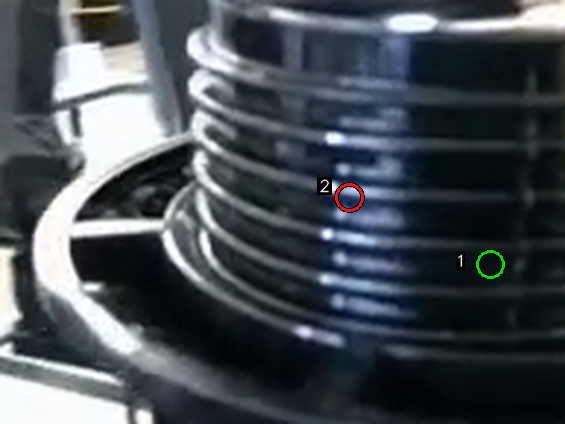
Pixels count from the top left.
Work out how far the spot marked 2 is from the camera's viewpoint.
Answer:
61 millimetres
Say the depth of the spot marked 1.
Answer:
59 millimetres
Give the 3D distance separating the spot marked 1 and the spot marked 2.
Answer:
10 millimetres
